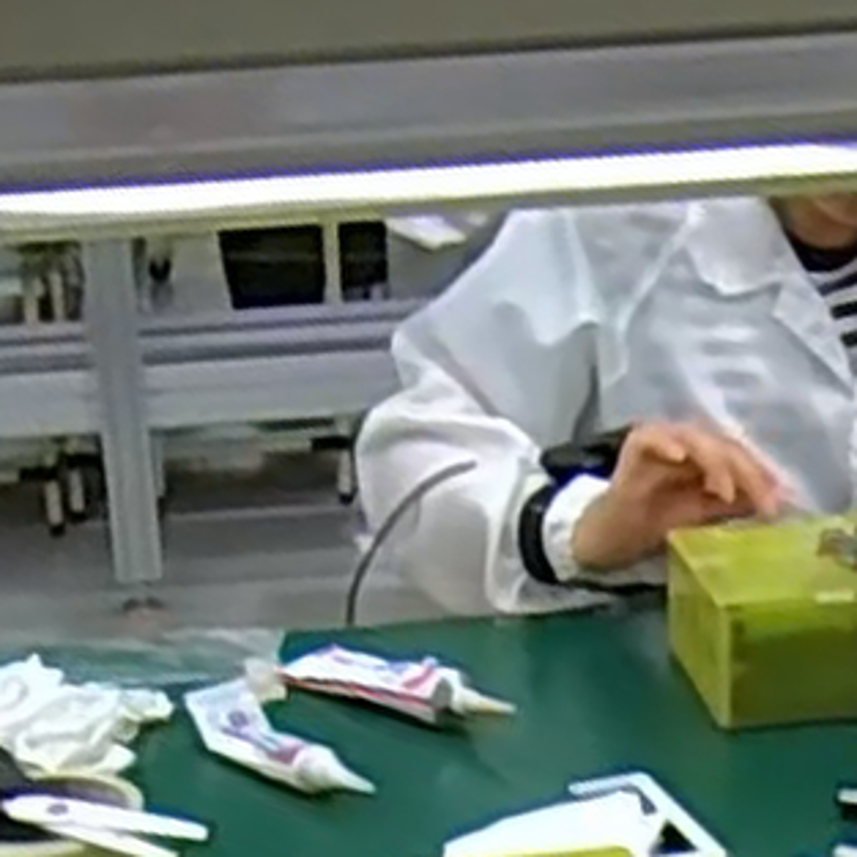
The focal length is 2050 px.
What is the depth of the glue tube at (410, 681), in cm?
114.8
